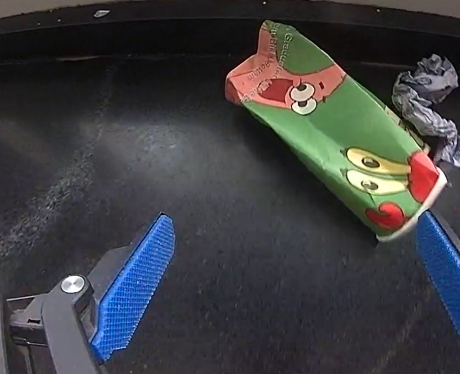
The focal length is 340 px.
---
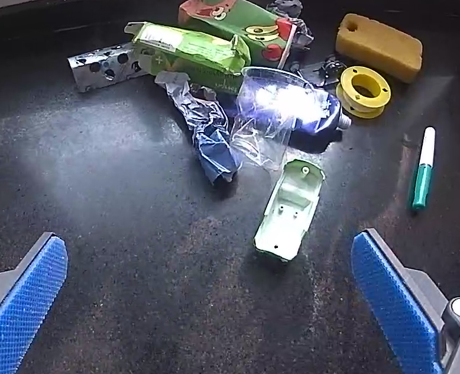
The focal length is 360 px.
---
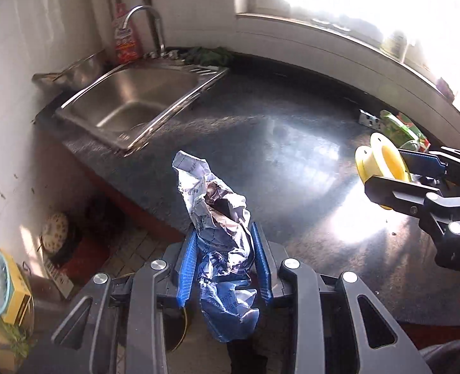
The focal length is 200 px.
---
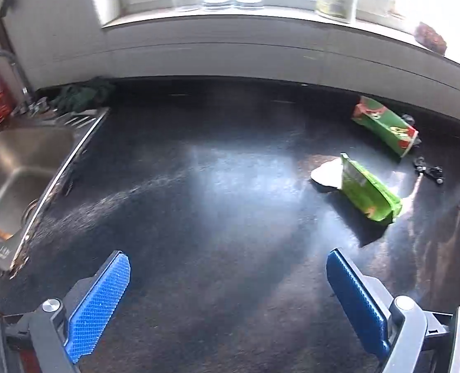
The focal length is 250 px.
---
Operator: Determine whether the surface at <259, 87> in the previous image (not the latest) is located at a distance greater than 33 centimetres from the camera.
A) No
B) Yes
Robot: B) Yes
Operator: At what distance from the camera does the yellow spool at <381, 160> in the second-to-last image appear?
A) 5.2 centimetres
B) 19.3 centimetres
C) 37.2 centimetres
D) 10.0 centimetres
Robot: D) 10.0 centimetres
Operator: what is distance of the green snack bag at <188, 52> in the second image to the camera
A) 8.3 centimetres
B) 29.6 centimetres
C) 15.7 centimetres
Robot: B) 29.6 centimetres
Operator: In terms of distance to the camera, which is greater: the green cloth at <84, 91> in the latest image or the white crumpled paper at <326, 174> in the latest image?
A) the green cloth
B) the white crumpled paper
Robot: A) the green cloth
